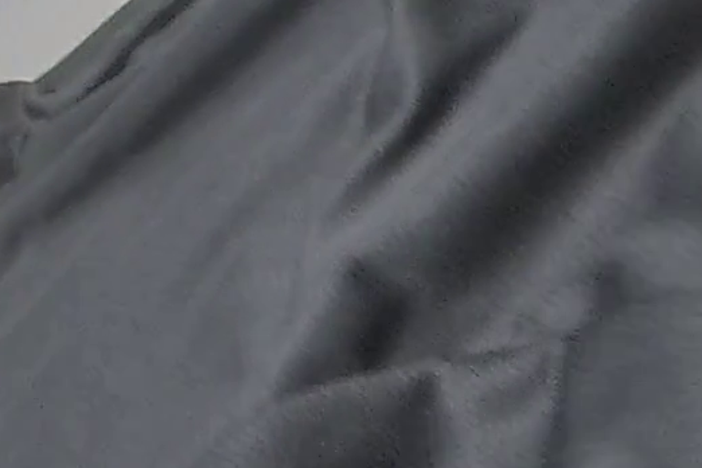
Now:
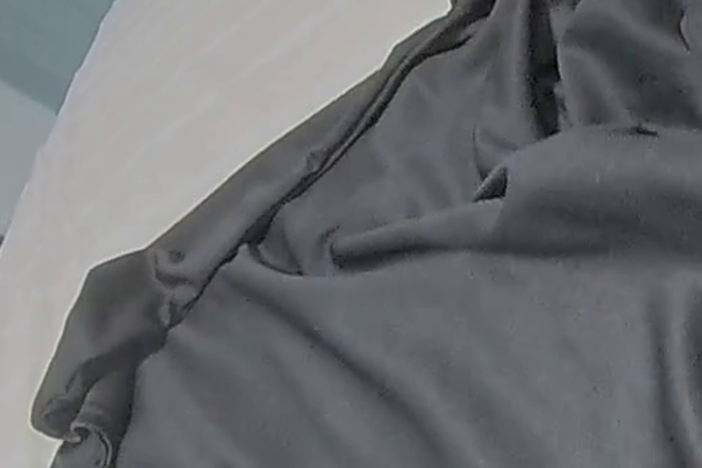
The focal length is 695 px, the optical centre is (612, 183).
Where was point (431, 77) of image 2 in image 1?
out of view
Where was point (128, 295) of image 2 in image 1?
out of view
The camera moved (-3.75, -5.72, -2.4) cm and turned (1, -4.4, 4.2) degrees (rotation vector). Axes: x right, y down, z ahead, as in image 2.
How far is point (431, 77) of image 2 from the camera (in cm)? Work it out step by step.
Same point in image 1: out of view, so can't triangulate
Depth ≈ 28.7 cm
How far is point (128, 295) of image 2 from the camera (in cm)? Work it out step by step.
Same point in image 1: out of view, so can't triangulate
Depth ≈ 33.2 cm
